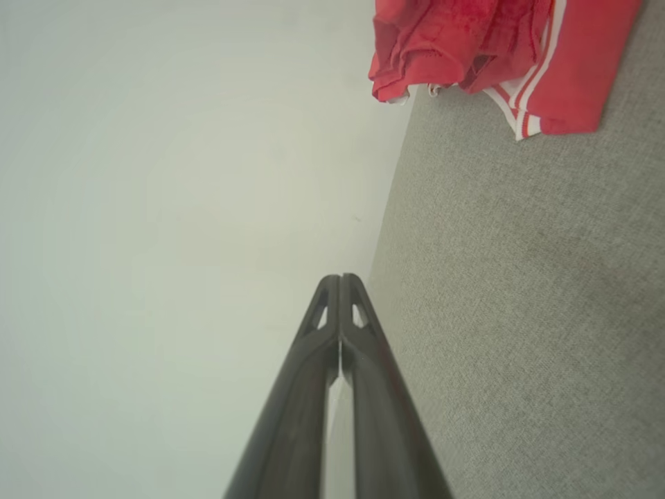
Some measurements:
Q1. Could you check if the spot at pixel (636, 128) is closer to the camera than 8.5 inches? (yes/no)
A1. Yes.

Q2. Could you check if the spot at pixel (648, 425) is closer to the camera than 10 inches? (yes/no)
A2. Yes.

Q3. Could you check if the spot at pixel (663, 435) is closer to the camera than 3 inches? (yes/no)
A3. No.

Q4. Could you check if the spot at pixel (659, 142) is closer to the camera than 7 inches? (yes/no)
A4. Yes.

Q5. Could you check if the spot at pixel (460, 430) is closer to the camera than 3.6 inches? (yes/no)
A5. No.

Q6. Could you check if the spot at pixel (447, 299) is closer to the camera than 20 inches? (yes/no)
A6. Yes.

